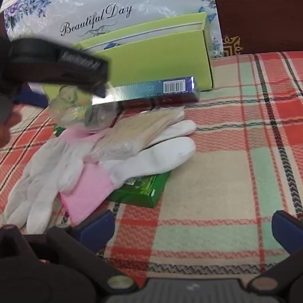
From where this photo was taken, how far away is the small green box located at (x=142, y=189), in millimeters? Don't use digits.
One hundred ninety-nine millimetres.
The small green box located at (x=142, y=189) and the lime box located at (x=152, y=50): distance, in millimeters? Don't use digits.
One hundred ninety-four millimetres.
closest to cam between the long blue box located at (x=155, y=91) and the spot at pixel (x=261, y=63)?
The long blue box located at (x=155, y=91).
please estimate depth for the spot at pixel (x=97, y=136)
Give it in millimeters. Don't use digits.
Two hundred seventy-three millimetres.
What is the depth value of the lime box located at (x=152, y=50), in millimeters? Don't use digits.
Three hundred four millimetres.
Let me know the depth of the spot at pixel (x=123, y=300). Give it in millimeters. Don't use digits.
Fifty-one millimetres.
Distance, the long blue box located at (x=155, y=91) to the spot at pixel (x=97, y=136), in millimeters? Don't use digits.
Ninety-three millimetres.
